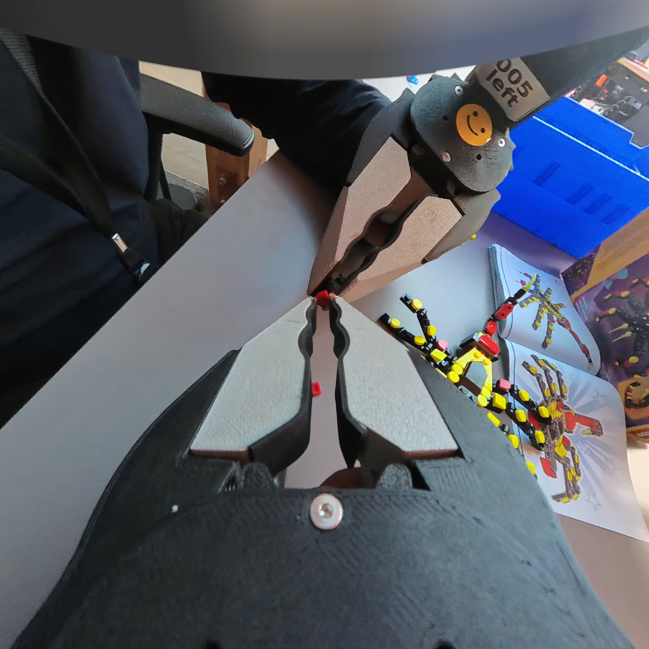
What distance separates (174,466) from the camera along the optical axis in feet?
0.198

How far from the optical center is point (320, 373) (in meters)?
0.188

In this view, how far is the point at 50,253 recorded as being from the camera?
8.23 inches

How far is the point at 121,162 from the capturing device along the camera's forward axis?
225 mm

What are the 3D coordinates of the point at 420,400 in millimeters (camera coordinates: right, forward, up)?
(27, 77, -21)

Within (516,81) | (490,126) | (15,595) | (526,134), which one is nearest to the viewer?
(15,595)

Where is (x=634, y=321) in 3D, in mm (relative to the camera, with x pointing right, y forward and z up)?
(276, 242, 3)

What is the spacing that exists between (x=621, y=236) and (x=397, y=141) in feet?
0.954

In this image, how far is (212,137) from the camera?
1.262 ft

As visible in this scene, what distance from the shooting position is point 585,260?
0.313 meters

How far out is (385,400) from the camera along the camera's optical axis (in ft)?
0.252

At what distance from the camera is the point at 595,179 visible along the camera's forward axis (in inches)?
12.08

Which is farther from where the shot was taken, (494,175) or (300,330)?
(494,175)

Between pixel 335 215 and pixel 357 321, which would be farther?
pixel 335 215

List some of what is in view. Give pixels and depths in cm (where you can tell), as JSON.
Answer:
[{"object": "blue bin", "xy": [569, 196], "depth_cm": 32.9}, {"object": "spare red stud", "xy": [316, 387]}, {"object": "yellow-and-black spider", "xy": [470, 365], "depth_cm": 19.7}, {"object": "office chair", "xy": [196, 116], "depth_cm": 38.4}, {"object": "open instruction booklet", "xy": [576, 456], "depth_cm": 20.9}, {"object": "purple set box", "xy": [618, 316], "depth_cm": 25.7}]

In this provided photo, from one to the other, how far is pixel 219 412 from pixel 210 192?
1.376m

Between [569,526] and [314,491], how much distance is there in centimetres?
23.0

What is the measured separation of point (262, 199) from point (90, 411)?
21.6cm
